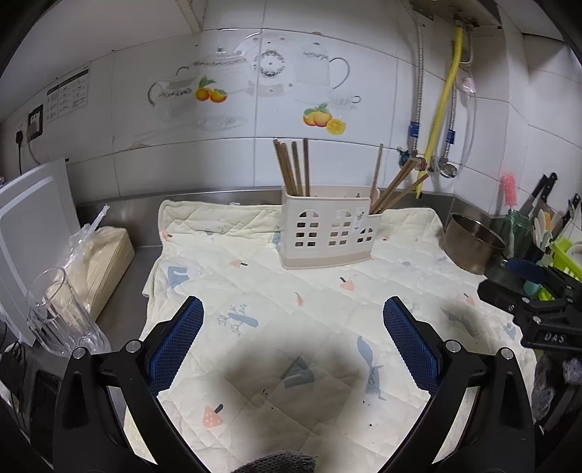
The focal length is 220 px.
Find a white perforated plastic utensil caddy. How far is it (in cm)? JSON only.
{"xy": [328, 229], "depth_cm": 38.5}
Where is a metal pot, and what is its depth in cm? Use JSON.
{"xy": [469, 243], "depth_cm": 39.8}
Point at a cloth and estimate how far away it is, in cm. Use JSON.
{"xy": [294, 362], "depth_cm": 24.7}
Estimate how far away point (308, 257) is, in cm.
40.9
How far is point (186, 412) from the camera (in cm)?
16.5
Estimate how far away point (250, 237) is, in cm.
47.0
